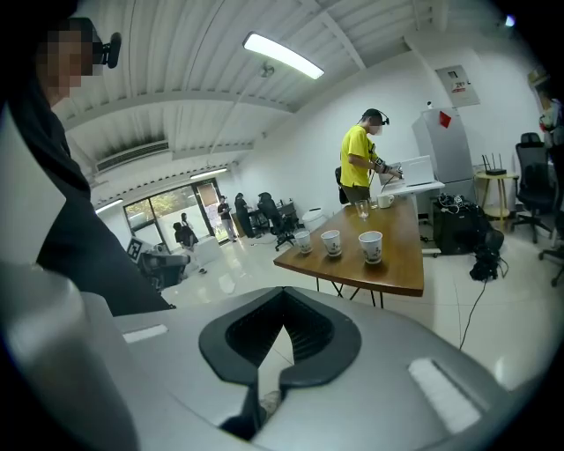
### Is a yellow shirt visible? Reply YES or NO.
YES.

### How much distance separates the camera from the spot at (177, 173)?
Approximately 3.58 m.

### From the camera's point of view, is the spot at (328, 267) or the spot at (200, 245) farther away?
The spot at (200, 245) is further.

